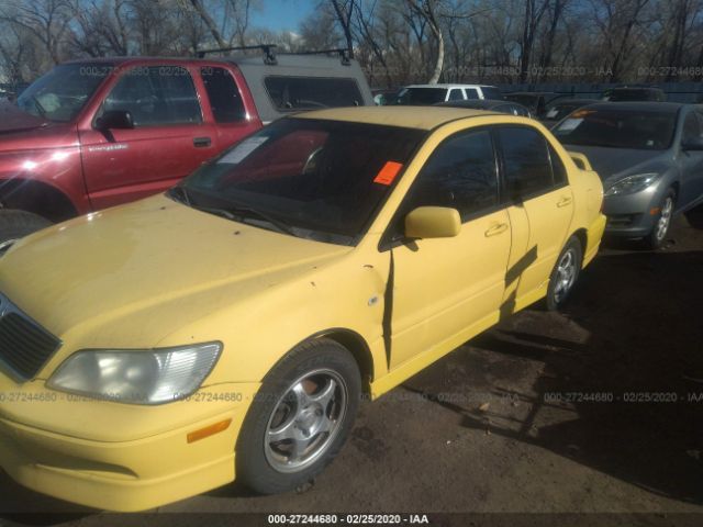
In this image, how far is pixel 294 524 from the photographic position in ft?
7.47

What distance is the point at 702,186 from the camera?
685cm

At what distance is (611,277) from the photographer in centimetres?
519

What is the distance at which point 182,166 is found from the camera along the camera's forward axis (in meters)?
4.77

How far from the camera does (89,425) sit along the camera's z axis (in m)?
1.82

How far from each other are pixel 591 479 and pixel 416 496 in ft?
2.93

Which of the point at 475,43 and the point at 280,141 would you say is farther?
the point at 475,43

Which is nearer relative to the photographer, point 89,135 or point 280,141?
point 280,141

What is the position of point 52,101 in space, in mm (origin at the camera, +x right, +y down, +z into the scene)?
(-2629, -1423, 4617)

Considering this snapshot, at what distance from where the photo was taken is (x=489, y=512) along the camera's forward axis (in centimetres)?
238

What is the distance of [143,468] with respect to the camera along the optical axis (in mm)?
1858

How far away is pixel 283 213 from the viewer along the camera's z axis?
278cm

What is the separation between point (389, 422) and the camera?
297 centimetres

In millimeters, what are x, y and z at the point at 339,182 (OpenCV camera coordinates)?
(-63, -441, 2873)

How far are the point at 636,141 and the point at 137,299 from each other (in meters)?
6.30

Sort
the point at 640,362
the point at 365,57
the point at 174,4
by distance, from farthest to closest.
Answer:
the point at 365,57 → the point at 174,4 → the point at 640,362

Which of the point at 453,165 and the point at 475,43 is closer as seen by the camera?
the point at 453,165

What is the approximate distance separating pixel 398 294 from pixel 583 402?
4.92 feet

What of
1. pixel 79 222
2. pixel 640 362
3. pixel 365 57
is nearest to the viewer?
pixel 79 222

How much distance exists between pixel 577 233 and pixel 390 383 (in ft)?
7.68

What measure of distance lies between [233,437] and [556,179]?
9.76 ft

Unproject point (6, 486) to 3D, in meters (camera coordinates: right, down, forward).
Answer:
(-1.57, 1.01, 2.38)

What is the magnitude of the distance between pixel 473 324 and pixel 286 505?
5.15 feet
